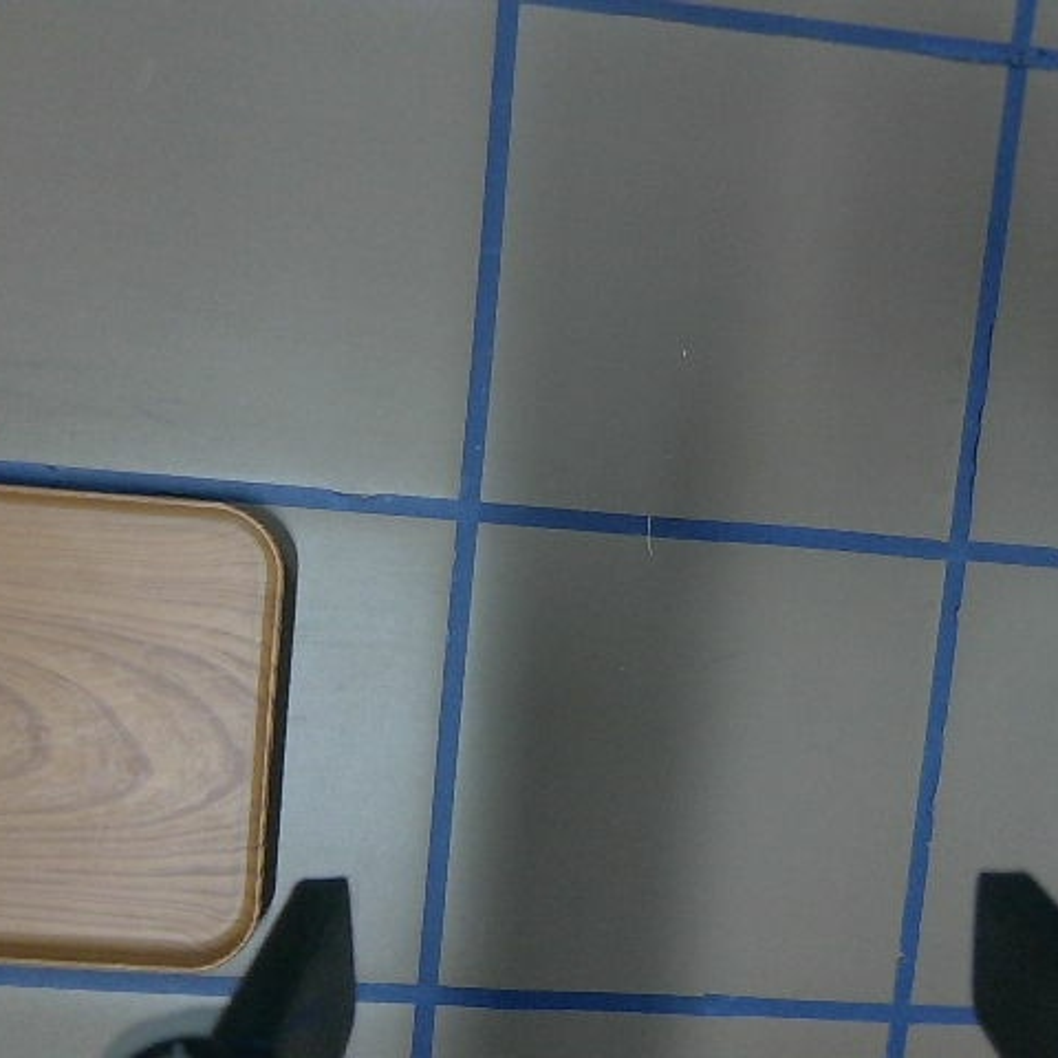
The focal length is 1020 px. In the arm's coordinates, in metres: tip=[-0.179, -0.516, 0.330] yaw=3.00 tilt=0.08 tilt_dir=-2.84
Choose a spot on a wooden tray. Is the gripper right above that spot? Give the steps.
Wooden tray: at (73, 649)
Where the gripper would land: (552, 603)
Offset right in the image ≈ -0.224 m
Offset up in the image ≈ -0.016 m
Image right, in the arm's axes = (cos(yaw), sin(yaw)) = (cos(3.00), sin(3.00)) = (-0.990, 0.141)
Image up, in the arm's axes = (-sin(yaw), cos(yaw)) = (-0.141, -0.990)
Move = offset right · image right + offset up · image up = -0.224 · (-0.990, 0.141) + (-0.016) · (-0.141, -0.990) = (0.224, -0.016) m
Target = tip + move = (-0.179, -0.516) + (0.224, -0.016) = (0.045, -0.532) m
Length of the move = √(0.224² + (-0.016)²) = 0.225 m
Lined up (within 0.02 m)? 0.225 ≥ 0.02, so no
